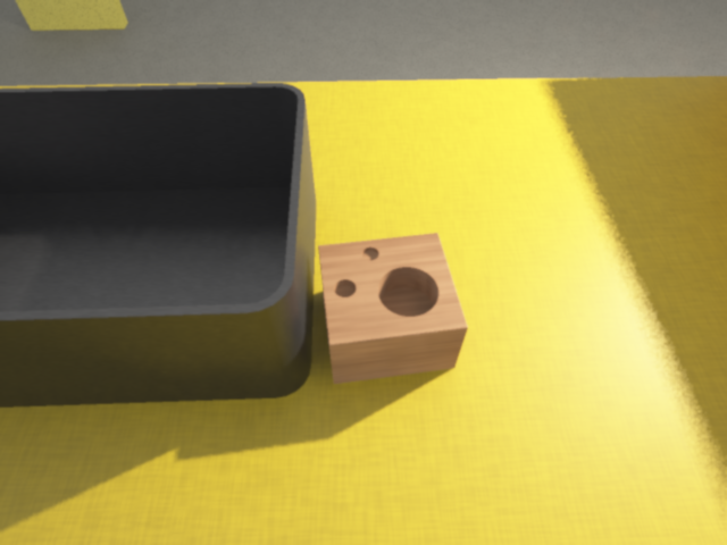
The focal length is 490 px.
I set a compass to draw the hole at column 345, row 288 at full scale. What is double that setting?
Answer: 17 mm
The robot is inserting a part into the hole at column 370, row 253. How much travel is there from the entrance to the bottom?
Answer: 4 mm
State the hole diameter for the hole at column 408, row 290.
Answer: 45 mm
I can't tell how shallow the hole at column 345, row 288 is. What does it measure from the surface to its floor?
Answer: 8 mm
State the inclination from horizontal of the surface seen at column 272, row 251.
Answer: 0°
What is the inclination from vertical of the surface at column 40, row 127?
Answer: 0°
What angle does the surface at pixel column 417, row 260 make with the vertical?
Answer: 90°
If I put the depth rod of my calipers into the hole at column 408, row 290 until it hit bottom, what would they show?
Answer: 27 mm
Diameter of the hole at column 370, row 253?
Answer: 14 mm
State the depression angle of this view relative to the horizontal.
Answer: 53°
